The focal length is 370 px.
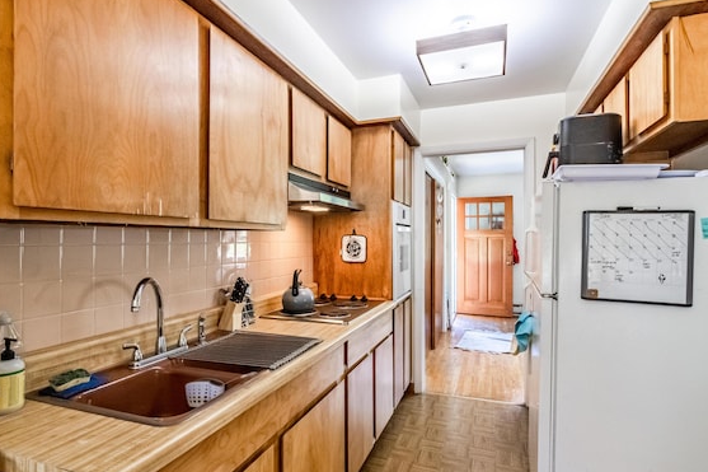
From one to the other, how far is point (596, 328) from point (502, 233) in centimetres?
506

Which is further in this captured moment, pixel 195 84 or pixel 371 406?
pixel 371 406

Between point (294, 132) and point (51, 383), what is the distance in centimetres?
144

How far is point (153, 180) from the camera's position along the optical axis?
1.13 m

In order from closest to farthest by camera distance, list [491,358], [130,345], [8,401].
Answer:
[8,401]
[130,345]
[491,358]

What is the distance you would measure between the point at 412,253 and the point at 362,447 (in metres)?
1.70

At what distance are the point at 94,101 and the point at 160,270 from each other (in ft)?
2.40

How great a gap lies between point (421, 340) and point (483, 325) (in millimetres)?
2781

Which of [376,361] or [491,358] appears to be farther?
[491,358]

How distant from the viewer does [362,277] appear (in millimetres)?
2712

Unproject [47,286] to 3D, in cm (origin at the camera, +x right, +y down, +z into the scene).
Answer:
(-94, 16, 113)

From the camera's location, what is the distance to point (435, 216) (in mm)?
4305

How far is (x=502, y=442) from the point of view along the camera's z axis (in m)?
2.44

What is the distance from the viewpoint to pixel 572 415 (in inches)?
55.1

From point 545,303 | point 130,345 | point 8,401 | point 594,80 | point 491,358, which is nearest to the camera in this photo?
point 8,401

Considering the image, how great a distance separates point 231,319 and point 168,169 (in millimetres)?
820

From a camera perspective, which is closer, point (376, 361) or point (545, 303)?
point (545, 303)

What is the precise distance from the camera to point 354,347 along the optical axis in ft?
6.19

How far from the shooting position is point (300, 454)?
1.35 meters

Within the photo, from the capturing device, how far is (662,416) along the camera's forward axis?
51.1 inches

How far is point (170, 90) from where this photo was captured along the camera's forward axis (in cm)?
120

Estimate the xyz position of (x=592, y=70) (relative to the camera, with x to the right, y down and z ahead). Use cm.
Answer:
(136, -94, 216)

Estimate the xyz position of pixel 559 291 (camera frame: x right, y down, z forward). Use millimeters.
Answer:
(790, 217, 1435)
